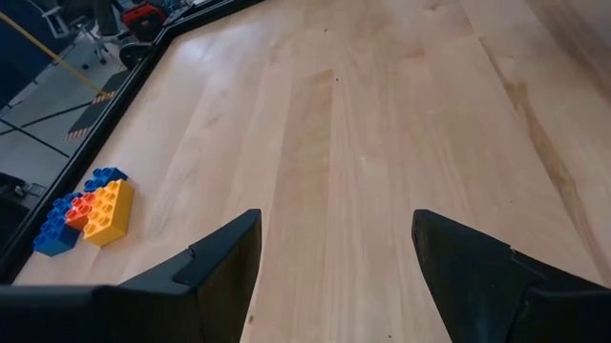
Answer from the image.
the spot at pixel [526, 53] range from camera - 0.25 metres.
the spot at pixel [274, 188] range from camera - 0.26 metres.
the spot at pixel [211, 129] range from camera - 0.36 metres.
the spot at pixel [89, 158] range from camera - 0.42 metres.
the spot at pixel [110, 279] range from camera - 0.27 metres.
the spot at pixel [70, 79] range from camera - 3.87 metres.
